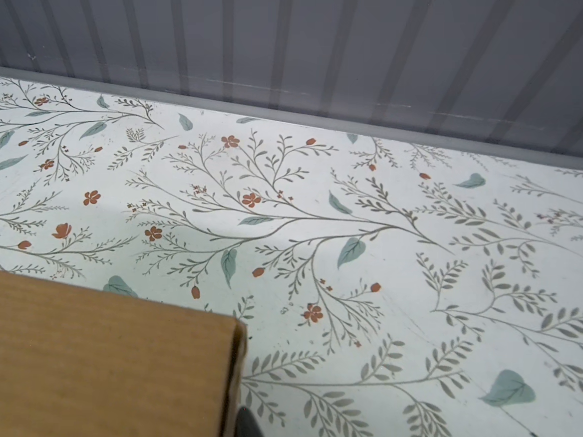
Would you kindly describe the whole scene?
A surface with a white background is covered in a printed pattern of leafy branches, small reddish flowers and blue-green leaves. A plain brown object with flat sides is partly visible at the lower left, and a grey surface with darker stripes runs along the top.
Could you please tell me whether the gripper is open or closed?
I'm afraid I can't tell, because too little of the gripper is visible in the photo.
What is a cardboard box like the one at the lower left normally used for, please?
It is normally used for packing, storing or shipping items.
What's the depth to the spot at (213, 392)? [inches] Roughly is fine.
3 inches
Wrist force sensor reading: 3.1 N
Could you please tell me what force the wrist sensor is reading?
The wrist force sensor is reading 3.1 N.
